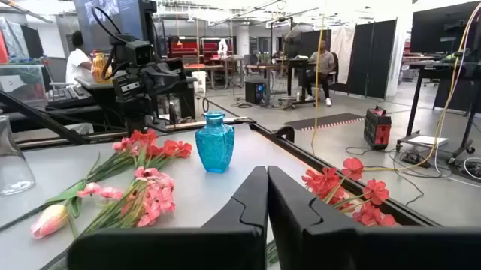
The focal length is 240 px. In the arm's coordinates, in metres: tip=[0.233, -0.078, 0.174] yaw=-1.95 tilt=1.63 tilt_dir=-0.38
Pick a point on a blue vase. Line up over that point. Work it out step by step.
Blue vase: pixel (214, 137)
Going straight down, the gripper lands: below the image
Gap right in the image ~ -0.073 m
Gap up in the image ~ 0.388 m
Image right, in the arm's axes = (cos(yaw), sin(yaw)) = (cos(-1.95), sin(-1.95)) = (-0.370, -0.929)
Image up, in the arm's axes = (-sin(yaw), cos(yaw)) = (0.929, -0.370)
Move = gap right * image right + gap up * image up = -0.073 * (-0.370, -0.929) + 0.388 * (0.929, -0.370) = (0.387, -0.076) m
Target = tip + move = (0.233, -0.078) + (0.387, -0.076) = (0.620, -0.154) m
Distance to move = sqrt(0.387**2 + (-0.076)**2) = 0.394 m
Lined up before the move (within 0.02 m)? 0.394 >= 0.02, so no
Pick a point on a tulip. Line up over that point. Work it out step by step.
Tulip: pixel (52, 220)
Going straight down, the gripper lands: below the image
Gap right in the image ~ -0.292 m
Gap up in the image ~ 0.202 m
Image right, in the arm's axes = (cos(yaw), sin(yaw)) = (cos(-1.95), sin(-1.95)) = (-0.370, -0.929)
Image up, in the arm's axes = (-sin(yaw), cos(yaw)) = (0.929, -0.370)
Move = gap right * image right + gap up * image up = -0.292 * (-0.370, -0.929) + 0.202 * (0.929, -0.370) = (0.296, 0.197) m
Target = tip + move = (0.233, -0.078) + (0.296, 0.197) = (0.529, 0.119) m
Distance to move = sqrt(0.296**2 + 0.197**2) = 0.356 m
Lined up before the move (within 0.02 m)? 0.356 >= 0.02, so no
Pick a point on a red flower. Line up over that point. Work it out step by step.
Red flower: pixel (374, 191)
Going straight down, the gripper lands: below the image
Gap right in the image ~ 0.173 m
Gap up in the image ~ 0.207 m
Image right, in the arm's axes = (cos(yaw), sin(yaw)) = (cos(-1.95), sin(-1.95)) = (-0.370, -0.929)
Image up, in the arm's axes = (-sin(yaw), cos(yaw)) = (0.929, -0.370)
Move = gap right * image right + gap up * image up = 0.173 * (-0.370, -0.929) + 0.207 * (0.929, -0.370) = (0.128, -0.237) m
Target = tip + move = (0.233, -0.078) + (0.128, -0.237) = (0.361, -0.315) m
Distance to move = sqrt(0.128**2 + (-0.237)**2) = 0.269 m
Lined up before the move (within 0.02 m)? 0.269 >= 0.02, so no
